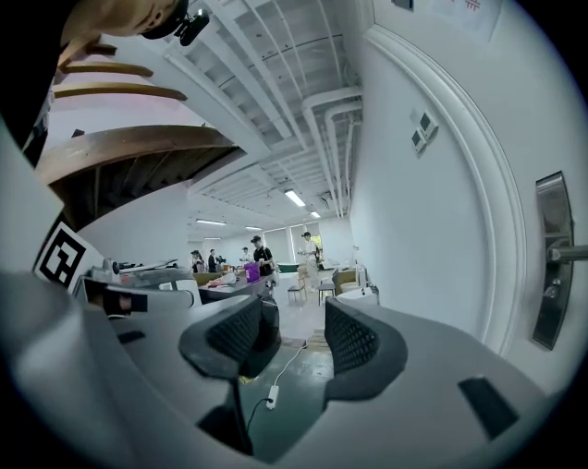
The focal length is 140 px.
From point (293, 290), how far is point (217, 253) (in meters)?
2.567

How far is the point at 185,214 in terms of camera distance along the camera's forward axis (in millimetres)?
1960

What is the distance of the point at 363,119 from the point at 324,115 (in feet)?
1.214

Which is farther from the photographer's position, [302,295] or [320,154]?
[302,295]

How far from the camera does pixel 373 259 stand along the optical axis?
204.1 centimetres

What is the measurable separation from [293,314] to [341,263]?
2.593 metres

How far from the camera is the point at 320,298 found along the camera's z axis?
2.917 m

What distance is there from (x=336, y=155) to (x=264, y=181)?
139.1 cm

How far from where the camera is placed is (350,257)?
14.355 feet

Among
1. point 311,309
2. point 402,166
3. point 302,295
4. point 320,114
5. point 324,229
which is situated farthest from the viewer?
point 324,229

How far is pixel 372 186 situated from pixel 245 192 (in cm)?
252.7

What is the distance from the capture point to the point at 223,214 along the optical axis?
357.4 cm

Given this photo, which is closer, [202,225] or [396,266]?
[396,266]

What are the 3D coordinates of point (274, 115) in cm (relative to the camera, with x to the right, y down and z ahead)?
(-18.0, -107.3, 102.5)

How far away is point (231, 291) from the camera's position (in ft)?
3.181

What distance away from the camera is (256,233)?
427.1 centimetres

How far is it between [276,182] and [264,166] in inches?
24.46

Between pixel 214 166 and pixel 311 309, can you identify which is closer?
pixel 214 166

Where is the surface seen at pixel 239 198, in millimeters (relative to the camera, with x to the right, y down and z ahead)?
(-1295, -870, 3165)

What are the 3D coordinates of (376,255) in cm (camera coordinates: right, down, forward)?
(118.9, 30.6, 184.2)

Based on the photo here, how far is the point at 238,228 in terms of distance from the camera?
406.6 centimetres

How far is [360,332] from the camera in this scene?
6.5 centimetres

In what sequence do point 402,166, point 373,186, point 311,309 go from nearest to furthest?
point 402,166 < point 373,186 < point 311,309
